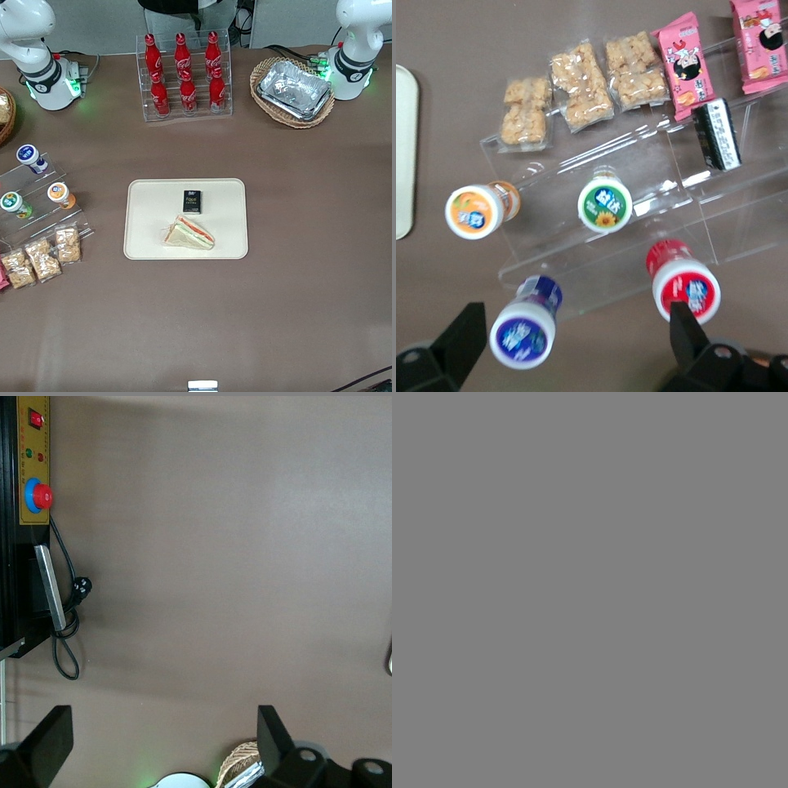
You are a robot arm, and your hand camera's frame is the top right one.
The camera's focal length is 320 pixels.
The physical width of the blue-capped bottle at pixel <525, 331> comes out to 5.3 cm.
Looking through the camera, the blue-capped bottle at pixel <525, 331> is about 26.7 cm away.
Tip to tip, the blue-capped bottle at pixel <525, 331> measures about 9.5 cm.
From the red-capped bottle at pixel <685, 282> to the blue-capped bottle at pixel <525, 331> it is 14.2 cm.
